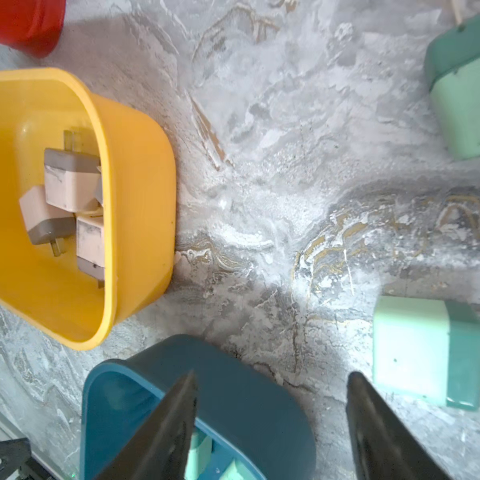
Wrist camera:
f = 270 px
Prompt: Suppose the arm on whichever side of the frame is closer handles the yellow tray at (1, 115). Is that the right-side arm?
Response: no

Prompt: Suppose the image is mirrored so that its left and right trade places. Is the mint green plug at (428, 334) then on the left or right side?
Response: left

